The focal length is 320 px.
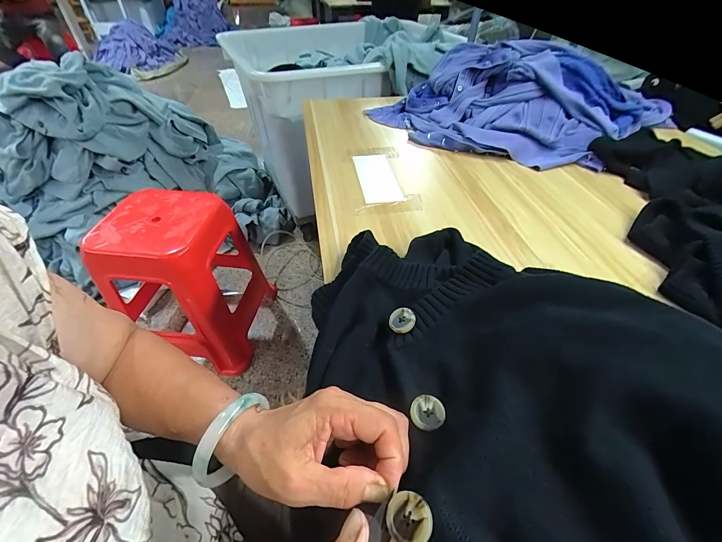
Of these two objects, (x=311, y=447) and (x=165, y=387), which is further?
(x=165, y=387)

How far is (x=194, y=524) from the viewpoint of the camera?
311 mm

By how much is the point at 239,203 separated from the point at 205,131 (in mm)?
399

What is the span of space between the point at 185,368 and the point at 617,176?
2.916ft

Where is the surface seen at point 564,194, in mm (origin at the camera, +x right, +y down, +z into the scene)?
(397, -149, 630)

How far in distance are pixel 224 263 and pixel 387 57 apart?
964 mm

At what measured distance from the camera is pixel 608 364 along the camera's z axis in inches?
8.39

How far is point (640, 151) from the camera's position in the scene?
72.9cm

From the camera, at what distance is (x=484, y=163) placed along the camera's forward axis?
2.495 feet

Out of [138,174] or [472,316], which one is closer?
[472,316]

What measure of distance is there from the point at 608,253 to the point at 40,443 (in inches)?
27.78

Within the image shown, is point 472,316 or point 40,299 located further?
point 472,316

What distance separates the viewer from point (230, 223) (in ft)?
3.32

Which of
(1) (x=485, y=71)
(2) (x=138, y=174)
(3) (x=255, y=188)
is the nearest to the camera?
(1) (x=485, y=71)

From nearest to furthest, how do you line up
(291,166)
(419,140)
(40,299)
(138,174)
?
1. (40,299)
2. (419,140)
3. (291,166)
4. (138,174)

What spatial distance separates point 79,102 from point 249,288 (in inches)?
34.40

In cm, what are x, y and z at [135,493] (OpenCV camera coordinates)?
(-16.0, 15.8, 23.0)

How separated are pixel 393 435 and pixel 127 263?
907 millimetres

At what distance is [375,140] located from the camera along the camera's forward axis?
2.601 ft

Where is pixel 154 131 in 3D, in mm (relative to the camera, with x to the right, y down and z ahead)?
(-873, -591, 1366)

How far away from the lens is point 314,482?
19.3 cm

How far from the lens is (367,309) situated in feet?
1.14

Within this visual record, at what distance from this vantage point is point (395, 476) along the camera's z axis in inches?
8.05
